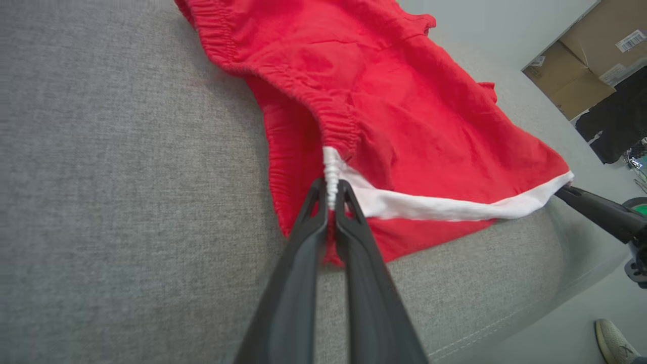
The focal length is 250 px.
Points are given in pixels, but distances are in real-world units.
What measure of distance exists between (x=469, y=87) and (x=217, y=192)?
0.23 m

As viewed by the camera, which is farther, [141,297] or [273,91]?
[273,91]

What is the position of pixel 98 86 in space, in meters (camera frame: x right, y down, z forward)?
(-0.106, -0.042, 0.112)

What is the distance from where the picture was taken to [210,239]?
10.2 cm

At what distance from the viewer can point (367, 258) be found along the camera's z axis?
71 mm

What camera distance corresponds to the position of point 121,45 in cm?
12.8

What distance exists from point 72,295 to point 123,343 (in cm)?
2.3

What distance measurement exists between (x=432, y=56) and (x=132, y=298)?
0.26m

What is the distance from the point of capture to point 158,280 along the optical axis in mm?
89

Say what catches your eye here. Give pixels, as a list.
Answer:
- elastic waistband (331,174)
- shoe (614,341)

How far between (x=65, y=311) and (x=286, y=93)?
125 millimetres

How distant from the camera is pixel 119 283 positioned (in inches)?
3.32

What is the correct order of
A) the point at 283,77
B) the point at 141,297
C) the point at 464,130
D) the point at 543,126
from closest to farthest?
1. the point at 141,297
2. the point at 283,77
3. the point at 464,130
4. the point at 543,126

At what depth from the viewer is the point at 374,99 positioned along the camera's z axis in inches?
7.05

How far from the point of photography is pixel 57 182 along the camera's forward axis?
90 mm

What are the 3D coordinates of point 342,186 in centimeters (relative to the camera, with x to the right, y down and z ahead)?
(0.9, 0.5, 10.5)

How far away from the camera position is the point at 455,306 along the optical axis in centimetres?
14.5
